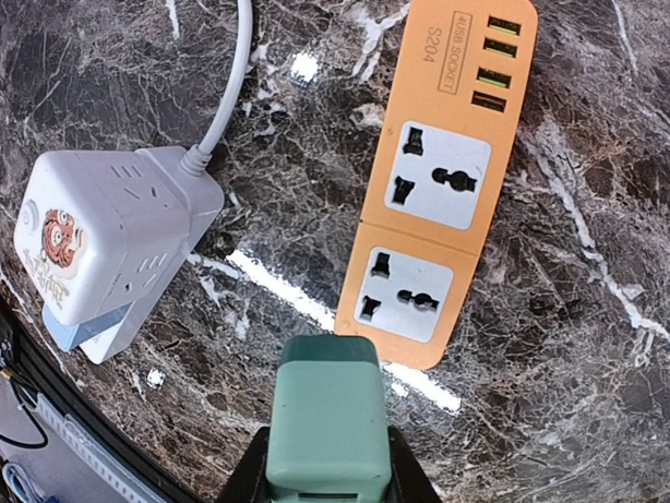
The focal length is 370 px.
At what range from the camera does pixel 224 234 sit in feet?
0.650

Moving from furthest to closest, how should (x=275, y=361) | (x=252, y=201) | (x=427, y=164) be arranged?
(x=275, y=361) > (x=252, y=201) > (x=427, y=164)

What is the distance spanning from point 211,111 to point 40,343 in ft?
1.008

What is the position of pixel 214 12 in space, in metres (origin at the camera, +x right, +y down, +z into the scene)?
(-0.065, -0.131, 0.169)

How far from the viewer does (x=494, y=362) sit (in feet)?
0.572

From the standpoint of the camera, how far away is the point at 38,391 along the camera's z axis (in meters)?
0.324

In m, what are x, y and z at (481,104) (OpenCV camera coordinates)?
(0.054, -0.054, 0.123)

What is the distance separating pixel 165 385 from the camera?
0.799 feet

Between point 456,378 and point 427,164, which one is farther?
point 456,378

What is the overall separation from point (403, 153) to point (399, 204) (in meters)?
0.019

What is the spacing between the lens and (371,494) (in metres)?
0.066

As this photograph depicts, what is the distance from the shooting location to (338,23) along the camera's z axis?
15.6 cm

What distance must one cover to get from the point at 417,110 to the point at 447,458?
0.192m

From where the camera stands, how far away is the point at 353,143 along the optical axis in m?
0.169

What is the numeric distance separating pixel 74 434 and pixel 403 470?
419 mm

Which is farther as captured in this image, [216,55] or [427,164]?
[216,55]

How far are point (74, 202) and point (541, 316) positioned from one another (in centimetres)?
20.6

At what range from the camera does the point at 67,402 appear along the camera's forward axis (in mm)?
303

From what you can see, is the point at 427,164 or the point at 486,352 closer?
the point at 427,164

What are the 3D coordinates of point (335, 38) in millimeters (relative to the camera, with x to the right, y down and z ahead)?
(1, -101, 158)

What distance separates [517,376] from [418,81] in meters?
0.151

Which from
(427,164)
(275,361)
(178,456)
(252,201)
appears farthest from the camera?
(178,456)

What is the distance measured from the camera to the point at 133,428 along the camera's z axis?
0.273m
